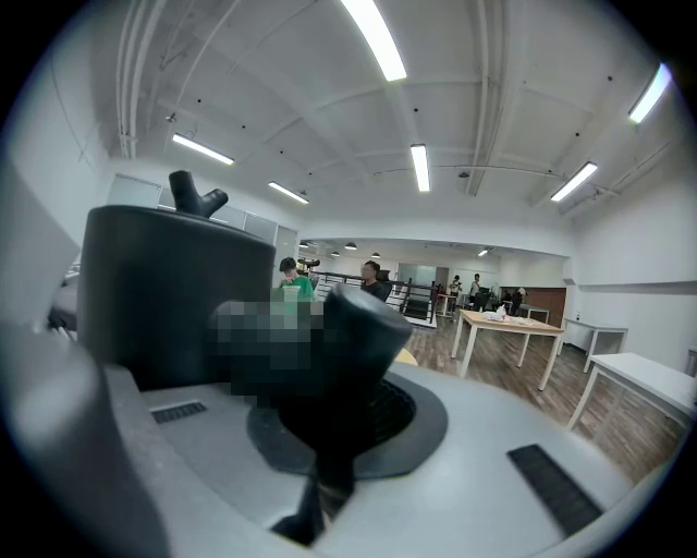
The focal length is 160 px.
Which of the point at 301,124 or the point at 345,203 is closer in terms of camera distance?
the point at 301,124

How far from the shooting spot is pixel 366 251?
6714 millimetres

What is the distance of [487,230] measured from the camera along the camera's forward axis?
11.235ft

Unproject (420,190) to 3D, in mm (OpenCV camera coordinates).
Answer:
(1453, -1757, 3011)

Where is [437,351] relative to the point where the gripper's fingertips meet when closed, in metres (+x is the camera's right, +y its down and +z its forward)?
(1.535, 1.277, 2.440)

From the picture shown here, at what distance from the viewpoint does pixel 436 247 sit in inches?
221.93

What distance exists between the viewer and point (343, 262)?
726.1 cm

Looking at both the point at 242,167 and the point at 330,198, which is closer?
the point at 242,167

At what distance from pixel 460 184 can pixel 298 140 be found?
4.11 m

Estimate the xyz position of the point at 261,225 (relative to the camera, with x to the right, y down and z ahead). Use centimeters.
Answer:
(-294.3, -169.2, 499.1)

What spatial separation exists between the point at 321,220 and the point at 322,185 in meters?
1.45

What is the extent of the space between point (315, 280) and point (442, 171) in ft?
12.51

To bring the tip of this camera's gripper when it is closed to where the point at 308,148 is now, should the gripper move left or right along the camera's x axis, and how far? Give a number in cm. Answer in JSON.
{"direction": "left", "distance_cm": 101.8}

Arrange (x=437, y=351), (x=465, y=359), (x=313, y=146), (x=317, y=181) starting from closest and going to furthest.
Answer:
(x=465, y=359)
(x=437, y=351)
(x=313, y=146)
(x=317, y=181)

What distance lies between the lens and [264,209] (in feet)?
16.29

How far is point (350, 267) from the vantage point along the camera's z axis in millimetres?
7116

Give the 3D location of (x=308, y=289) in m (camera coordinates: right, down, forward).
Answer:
(-0.582, 0.192, 2.270)

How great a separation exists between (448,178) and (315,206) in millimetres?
4667

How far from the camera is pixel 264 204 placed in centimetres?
492.9

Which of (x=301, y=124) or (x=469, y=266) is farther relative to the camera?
(x=469, y=266)

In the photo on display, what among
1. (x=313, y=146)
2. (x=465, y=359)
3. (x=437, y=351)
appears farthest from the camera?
(x=313, y=146)

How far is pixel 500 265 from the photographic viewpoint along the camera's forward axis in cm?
506.8

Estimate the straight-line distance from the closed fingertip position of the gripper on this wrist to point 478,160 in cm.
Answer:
427.5

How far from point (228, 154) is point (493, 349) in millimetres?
7940

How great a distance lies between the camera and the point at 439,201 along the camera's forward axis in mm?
4009

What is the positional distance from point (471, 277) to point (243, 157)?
845.8 cm

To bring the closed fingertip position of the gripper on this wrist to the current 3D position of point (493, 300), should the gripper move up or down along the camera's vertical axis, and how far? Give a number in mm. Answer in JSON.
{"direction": "down", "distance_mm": 899}
